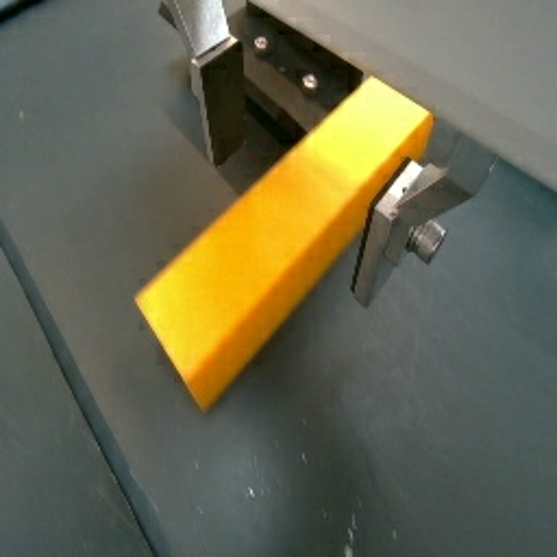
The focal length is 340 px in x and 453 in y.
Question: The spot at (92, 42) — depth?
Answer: 283 mm

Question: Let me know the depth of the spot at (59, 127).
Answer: 243 mm

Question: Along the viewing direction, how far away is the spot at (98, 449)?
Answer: 146 mm

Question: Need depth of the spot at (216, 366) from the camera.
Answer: 143 mm

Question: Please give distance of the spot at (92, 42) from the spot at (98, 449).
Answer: 258 mm

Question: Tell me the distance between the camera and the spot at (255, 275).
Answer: 148 mm

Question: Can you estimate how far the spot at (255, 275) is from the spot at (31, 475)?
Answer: 110 mm

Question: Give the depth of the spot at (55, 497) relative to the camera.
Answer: 135 mm

